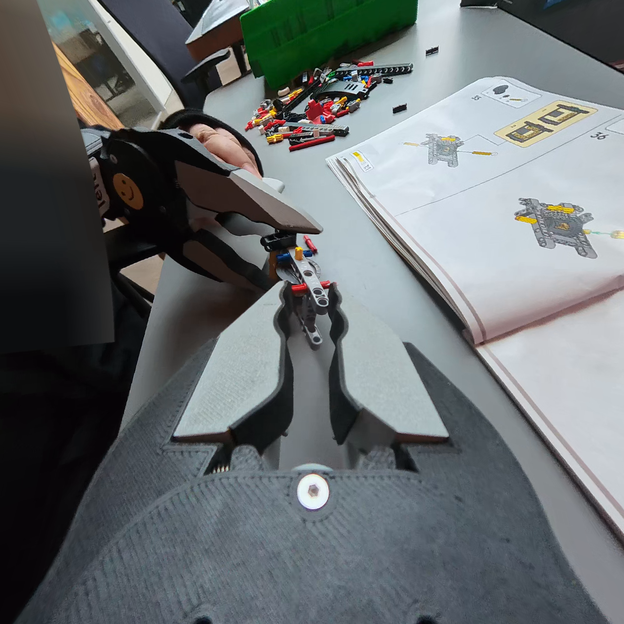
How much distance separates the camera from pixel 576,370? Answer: 13.2 cm
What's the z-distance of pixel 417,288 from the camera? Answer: 18.9 cm
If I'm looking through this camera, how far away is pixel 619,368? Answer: 12.7 cm
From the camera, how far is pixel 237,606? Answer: 3.7 cm
